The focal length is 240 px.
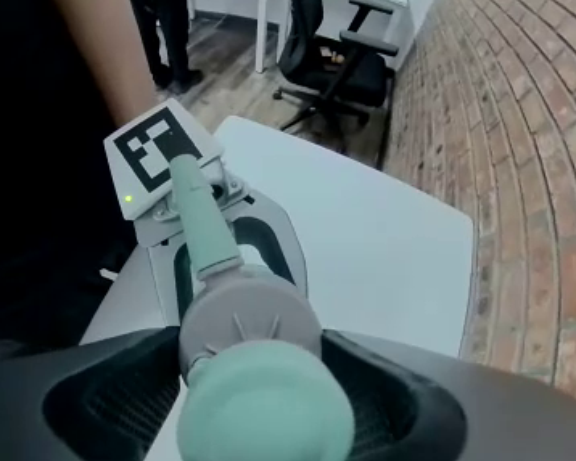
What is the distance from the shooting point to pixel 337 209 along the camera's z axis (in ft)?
1.47

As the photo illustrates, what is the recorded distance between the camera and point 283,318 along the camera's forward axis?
0.09 meters

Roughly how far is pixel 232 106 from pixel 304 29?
73.7cm

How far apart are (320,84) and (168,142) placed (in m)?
1.17

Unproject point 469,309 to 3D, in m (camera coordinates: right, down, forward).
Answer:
(0.347, 0.151, 0.411)

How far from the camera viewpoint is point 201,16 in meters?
1.92

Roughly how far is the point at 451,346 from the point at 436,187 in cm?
49.6

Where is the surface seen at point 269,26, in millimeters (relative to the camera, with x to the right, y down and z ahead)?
(-116, -1917, 1846)

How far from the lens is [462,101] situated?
0.68 meters

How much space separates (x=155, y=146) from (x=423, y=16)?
7.336ft

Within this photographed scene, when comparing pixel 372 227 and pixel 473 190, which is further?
pixel 473 190

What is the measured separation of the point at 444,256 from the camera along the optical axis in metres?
0.45

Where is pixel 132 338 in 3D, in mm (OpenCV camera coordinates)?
(-51, 37, 68)

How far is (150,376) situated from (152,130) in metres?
0.16

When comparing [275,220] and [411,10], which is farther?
[411,10]

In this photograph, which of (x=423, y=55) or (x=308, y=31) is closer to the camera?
(x=308, y=31)

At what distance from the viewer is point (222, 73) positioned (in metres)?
1.61

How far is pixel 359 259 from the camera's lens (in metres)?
0.42

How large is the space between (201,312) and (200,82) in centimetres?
194.1

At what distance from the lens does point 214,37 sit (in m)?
1.80

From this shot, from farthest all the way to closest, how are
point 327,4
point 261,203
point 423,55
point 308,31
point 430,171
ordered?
point 327,4, point 423,55, point 308,31, point 430,171, point 261,203

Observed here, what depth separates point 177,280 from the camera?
0.17m

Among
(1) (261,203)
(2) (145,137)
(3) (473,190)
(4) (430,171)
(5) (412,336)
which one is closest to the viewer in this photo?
(2) (145,137)
